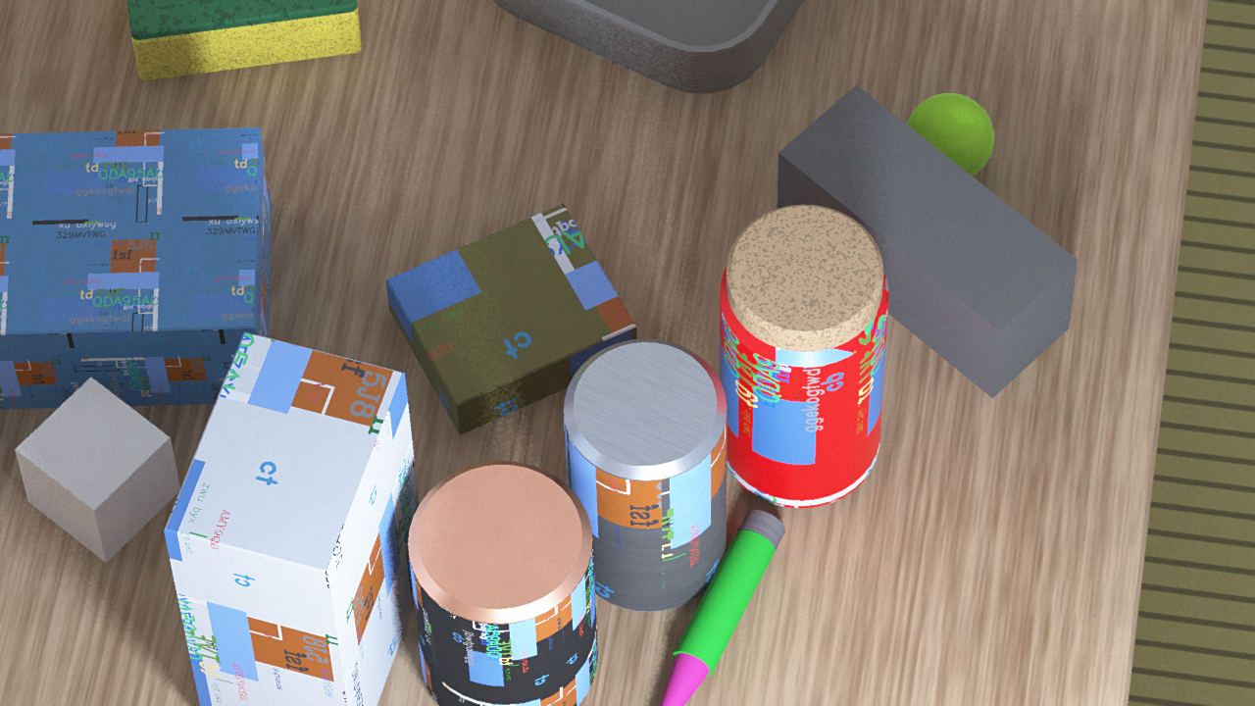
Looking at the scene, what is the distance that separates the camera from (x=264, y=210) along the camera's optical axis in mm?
2061

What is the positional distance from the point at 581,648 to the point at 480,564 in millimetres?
72

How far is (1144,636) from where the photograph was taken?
110.64 inches

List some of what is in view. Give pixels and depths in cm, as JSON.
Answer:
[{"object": "box", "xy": [508, 317], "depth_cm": 204.3}, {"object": "jar", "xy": [803, 355], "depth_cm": 191.4}]

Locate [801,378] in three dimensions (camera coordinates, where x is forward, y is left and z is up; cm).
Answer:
(192.3, -7.1, -1.0)

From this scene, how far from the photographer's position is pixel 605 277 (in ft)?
6.736

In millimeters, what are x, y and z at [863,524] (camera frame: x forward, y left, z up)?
(2019, -101, -73)

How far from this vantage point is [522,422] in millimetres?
2047

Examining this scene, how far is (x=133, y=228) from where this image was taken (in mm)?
2025

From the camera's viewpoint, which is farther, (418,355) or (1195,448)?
(1195,448)

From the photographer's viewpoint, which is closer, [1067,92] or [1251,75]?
[1067,92]

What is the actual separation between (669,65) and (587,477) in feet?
0.901

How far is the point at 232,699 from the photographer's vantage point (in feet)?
6.391

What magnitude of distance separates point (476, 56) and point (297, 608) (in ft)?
1.239

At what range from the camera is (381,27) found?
215.4 cm

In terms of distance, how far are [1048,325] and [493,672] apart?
30.4cm

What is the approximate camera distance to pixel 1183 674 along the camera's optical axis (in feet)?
9.177

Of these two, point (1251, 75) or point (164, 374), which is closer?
point (164, 374)
